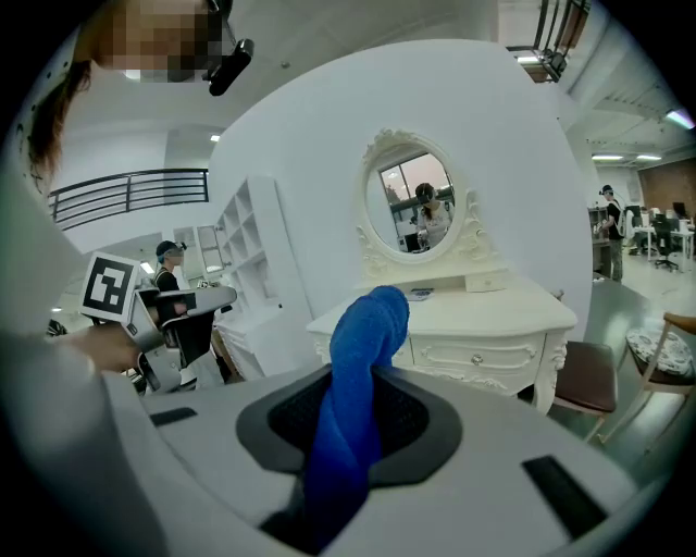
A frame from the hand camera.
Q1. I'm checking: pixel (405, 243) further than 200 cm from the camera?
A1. no

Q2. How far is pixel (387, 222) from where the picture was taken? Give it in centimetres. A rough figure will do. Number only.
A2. 85

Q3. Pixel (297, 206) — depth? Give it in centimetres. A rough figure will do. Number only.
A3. 117

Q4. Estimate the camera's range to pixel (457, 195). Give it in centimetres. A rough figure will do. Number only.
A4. 60

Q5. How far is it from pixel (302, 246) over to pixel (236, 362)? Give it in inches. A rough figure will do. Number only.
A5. 56

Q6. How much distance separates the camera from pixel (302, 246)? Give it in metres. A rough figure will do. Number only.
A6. 1.25

